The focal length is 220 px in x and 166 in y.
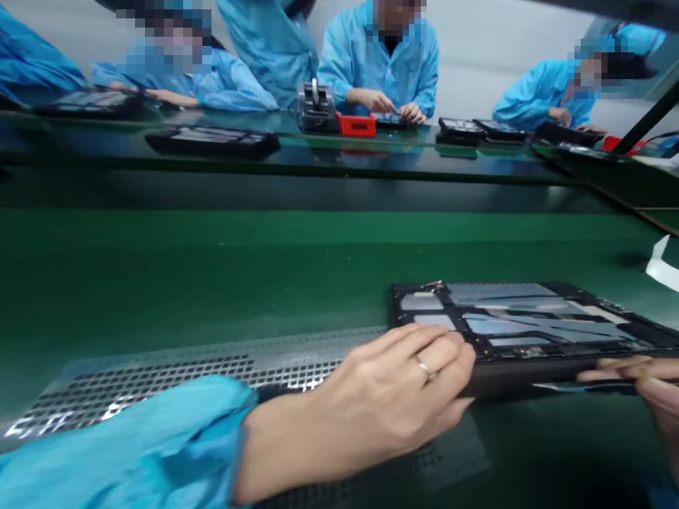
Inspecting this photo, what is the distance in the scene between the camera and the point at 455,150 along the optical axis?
78.7 cm

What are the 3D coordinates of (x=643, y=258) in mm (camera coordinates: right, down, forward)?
(554, 10, 260)

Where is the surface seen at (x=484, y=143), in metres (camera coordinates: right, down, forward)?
(0.573, -0.597, 0.766)

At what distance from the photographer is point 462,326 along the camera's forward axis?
0.534 ft

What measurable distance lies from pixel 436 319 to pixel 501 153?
0.995 metres

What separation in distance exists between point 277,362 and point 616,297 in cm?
46.9

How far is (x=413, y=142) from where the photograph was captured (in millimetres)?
819

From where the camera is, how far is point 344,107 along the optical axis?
0.985 metres

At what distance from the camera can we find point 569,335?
130 mm

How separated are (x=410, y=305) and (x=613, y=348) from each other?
0.166 meters

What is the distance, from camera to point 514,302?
0.193m

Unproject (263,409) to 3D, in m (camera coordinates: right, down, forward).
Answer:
(-0.037, 0.112, 0.143)

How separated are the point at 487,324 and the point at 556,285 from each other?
172 mm

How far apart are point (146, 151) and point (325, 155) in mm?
477

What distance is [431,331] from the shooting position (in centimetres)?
14.1

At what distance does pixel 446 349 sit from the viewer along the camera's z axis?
0.111m

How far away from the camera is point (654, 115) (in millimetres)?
479
